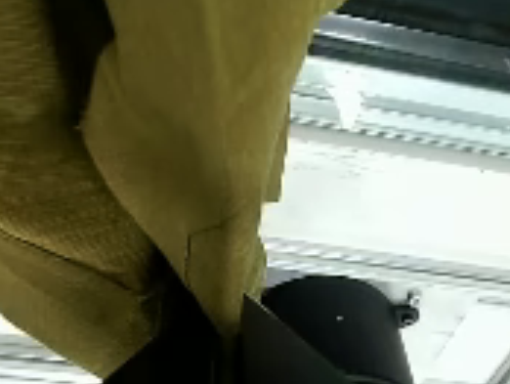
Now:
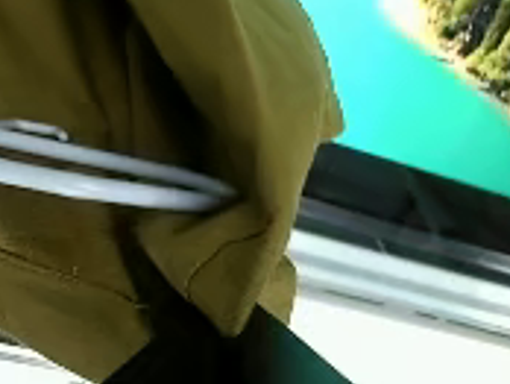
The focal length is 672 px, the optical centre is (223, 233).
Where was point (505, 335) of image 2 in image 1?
out of view
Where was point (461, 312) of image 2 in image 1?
out of view
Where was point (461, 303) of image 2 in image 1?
out of view
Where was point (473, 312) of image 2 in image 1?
out of view
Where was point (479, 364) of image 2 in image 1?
out of view
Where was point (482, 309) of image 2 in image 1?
out of view
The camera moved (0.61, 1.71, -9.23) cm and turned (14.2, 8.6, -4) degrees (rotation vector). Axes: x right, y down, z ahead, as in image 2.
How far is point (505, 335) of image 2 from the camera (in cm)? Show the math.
Same point in image 1: out of view, so can't triangulate
Depth ≈ 51.5 cm
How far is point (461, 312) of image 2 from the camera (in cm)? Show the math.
Same point in image 1: out of view, so can't triangulate
Depth ≈ 50.1 cm
